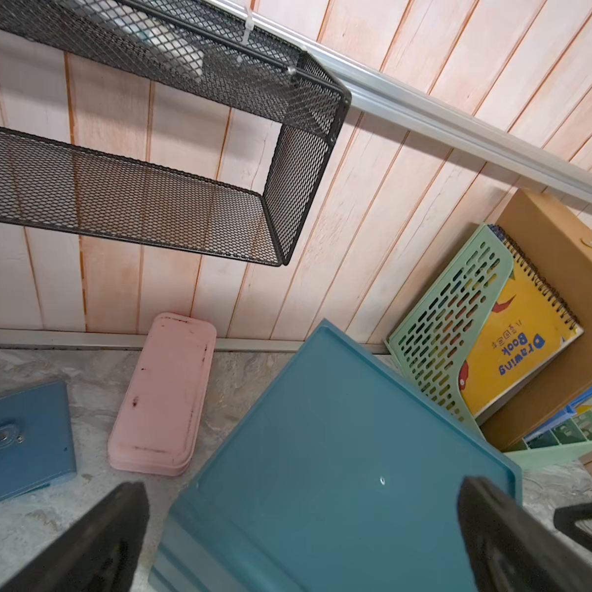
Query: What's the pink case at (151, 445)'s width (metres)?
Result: ~0.087 metres
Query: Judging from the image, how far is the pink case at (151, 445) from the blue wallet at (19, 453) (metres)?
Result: ~0.119 metres
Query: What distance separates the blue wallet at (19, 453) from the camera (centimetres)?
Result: ~32.7 centimetres
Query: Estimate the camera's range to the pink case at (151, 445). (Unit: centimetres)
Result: ~36.3 centimetres
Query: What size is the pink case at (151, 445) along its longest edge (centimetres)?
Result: ~19.6 centimetres
